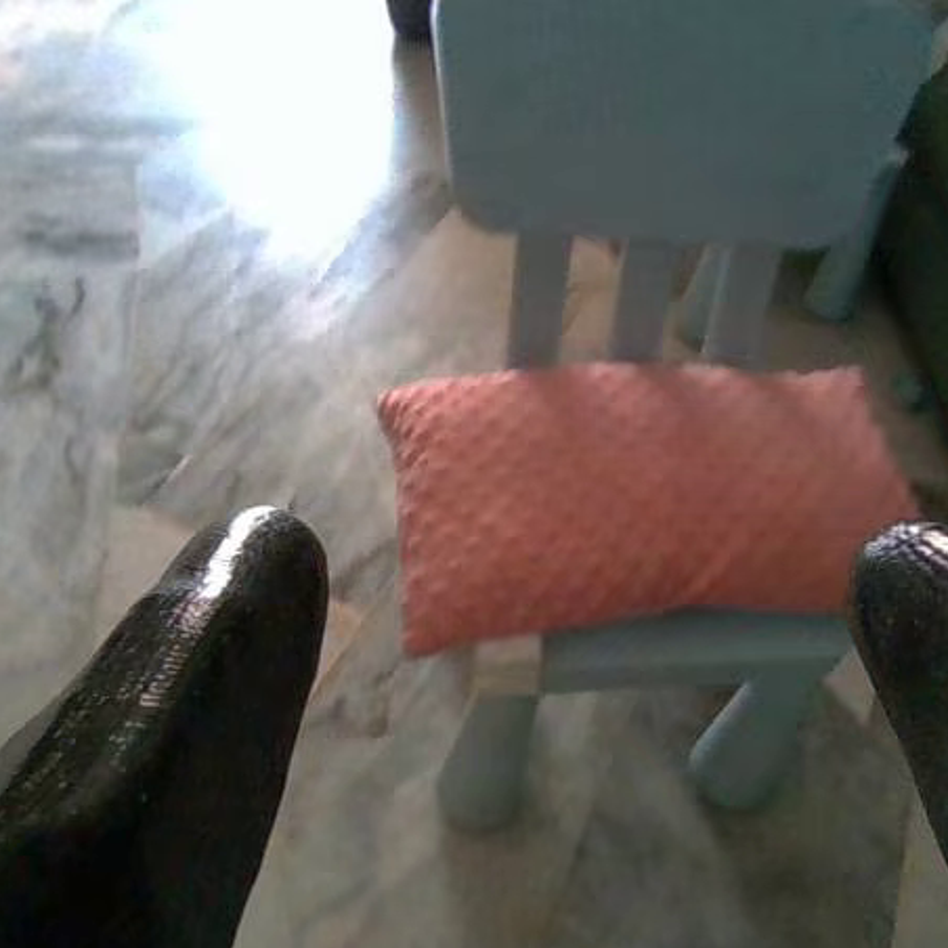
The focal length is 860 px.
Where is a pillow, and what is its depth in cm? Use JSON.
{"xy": [586, 493], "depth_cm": 64.3}
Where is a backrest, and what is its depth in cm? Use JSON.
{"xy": [657, 124], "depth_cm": 63.9}
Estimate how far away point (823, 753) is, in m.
0.948
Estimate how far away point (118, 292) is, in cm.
130.9
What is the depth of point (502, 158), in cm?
64.0
